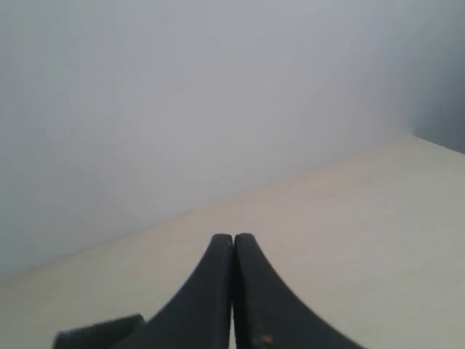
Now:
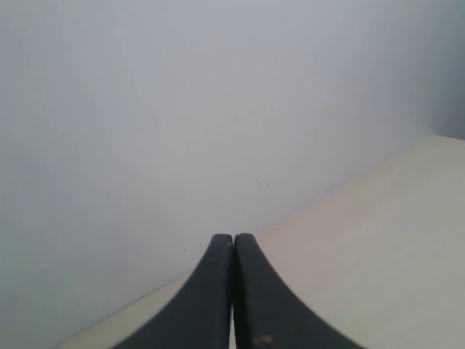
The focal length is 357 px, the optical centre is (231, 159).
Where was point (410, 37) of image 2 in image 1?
[411, 29]
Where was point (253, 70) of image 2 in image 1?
[252, 32]
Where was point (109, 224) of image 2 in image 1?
[75, 165]
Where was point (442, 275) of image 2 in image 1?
[397, 263]
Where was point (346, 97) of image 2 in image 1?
[337, 78]
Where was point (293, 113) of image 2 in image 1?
[282, 85]
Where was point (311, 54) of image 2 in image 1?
[312, 27]
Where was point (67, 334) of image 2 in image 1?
[16, 268]
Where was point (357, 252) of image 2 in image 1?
[319, 230]
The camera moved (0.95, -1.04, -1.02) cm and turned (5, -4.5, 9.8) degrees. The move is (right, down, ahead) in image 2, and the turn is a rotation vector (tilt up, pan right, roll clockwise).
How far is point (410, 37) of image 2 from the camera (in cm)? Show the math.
Match in image 1: (411, 29)
Lens distortion: small
With the camera's turn undone = (411, 29) rotated by (-5, 4.5, -9.8) degrees = (418, 28)
Disparity in y = 28 - 37 = -9 px, too small to triangulate
Depth by eye ~ 59.2 cm
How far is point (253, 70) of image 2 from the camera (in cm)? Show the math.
Match in image 1: (252, 32)
Lens distortion: small
With the camera's turn undone = (252, 32) rotated by (-5, 4.5, -9.8) degrees = (260, 61)
Disparity in y = 61 - 70 = -9 px, too small to triangulate
Depth by eye ~ 55.5 cm
